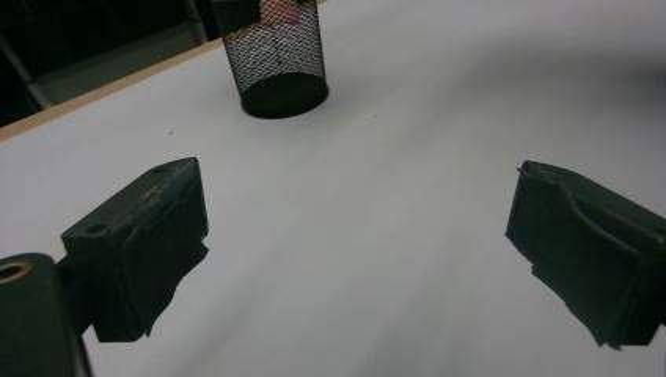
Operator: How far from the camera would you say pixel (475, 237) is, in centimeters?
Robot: 17 cm
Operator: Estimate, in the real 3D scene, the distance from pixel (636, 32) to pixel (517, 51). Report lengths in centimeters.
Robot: 14 cm
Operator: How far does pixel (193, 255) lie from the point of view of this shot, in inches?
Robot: 4 in
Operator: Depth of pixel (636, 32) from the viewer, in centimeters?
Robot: 36 cm
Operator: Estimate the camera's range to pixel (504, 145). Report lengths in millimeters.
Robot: 232 mm
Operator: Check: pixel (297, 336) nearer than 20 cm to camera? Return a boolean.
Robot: true
